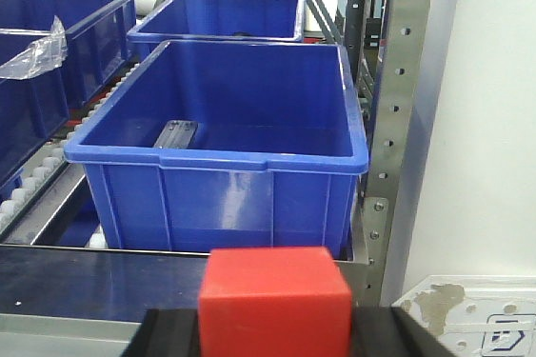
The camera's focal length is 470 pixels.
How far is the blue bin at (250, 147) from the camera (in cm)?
54.3
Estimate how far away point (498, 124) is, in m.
0.72
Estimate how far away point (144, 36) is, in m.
0.92
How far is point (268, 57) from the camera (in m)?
0.90
